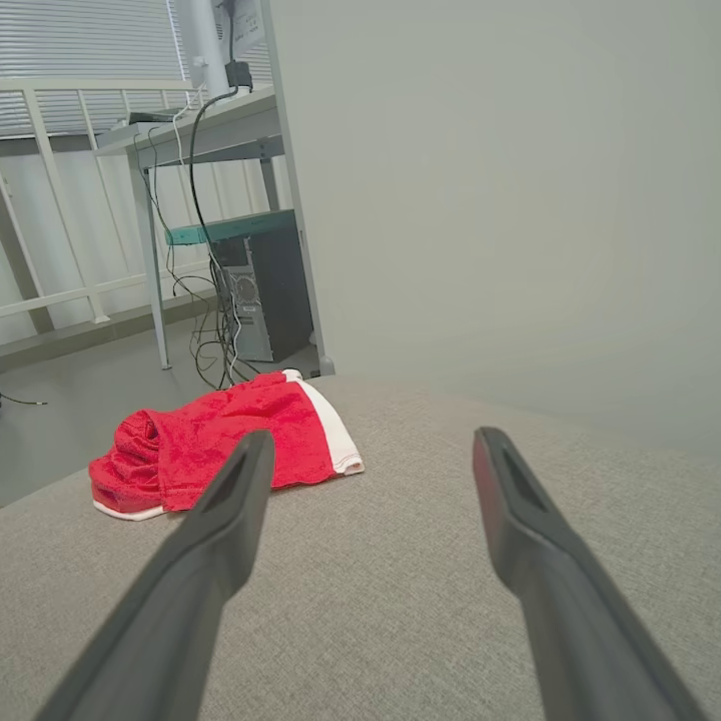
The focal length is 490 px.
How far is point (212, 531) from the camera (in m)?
0.078
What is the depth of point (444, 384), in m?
0.868
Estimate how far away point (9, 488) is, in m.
1.330
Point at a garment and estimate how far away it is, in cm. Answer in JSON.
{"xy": [159, 467], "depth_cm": 37.4}
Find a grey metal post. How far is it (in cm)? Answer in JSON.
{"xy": [8, 241], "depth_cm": 194.3}
